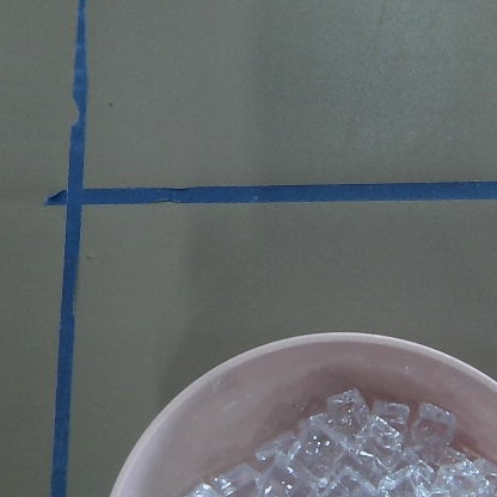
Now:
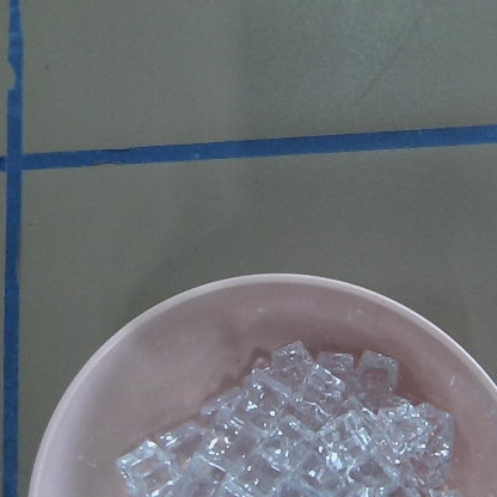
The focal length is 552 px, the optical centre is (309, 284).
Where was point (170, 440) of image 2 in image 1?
[225, 483]
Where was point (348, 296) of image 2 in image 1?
[421, 358]
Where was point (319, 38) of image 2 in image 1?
[380, 88]
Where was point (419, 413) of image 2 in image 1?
[478, 470]
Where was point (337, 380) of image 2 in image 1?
[396, 432]
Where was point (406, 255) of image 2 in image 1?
[461, 305]
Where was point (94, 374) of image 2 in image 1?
[166, 424]
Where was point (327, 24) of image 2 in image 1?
[389, 74]
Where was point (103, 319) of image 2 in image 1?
[156, 356]
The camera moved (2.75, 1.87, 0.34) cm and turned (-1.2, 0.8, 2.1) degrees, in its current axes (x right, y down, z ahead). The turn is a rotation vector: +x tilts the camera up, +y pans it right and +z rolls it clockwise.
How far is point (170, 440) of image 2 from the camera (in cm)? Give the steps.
Match in image 1: (225, 483)
Lens distortion: small
With the camera's turn undone = (225, 483) rotated by (1.2, -0.8, -2.1) degrees = (225, 474)
Disparity in x = 225 - 170 = 55 px
Pixels from centre = 225 - 309 = -84 px
Depth = (focal length * move right - pixels from centre * move ahead) / disparity = (552 * 2.75 - (-84) * 0.34) / 55 = (1518 - (-28.56)) / 55 = 1546.56 / 55 = 28.1 cm
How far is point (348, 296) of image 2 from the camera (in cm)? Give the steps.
Match in image 1: (421, 358)
Lens distortion: small
With the camera's turn undone = (421, 358) rotated by (1.2, -0.8, -2.1) degrees = (415, 342)
Disparity in x = 415 - 348 = 67 px
Pixels from centre = 415 - 309 = 106 px
Depth = (focal length * move right - pixels from centre * move ahead) / disparity = (552 * 2.75 - 106 * 0.34) / 67 = (1518 - 36.04) / 67 = 1481.96 / 67 = 22.1 cm
